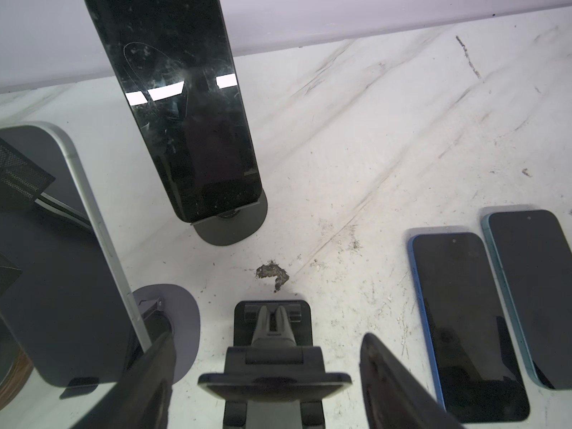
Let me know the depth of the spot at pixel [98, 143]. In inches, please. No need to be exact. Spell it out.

Eleven inches.

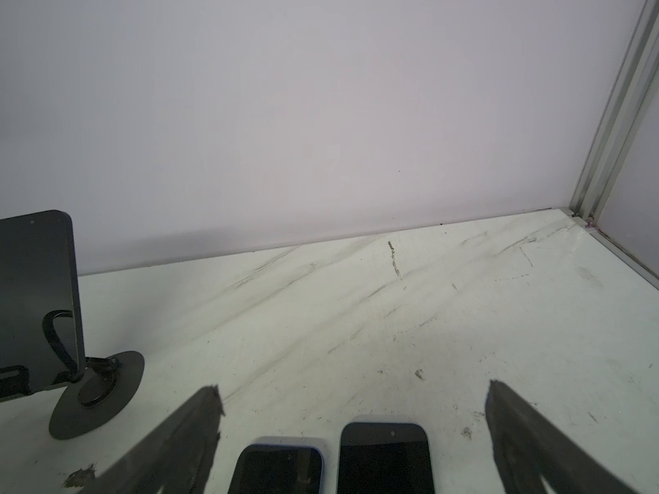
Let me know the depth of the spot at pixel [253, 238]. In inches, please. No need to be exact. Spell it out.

Nineteen inches.

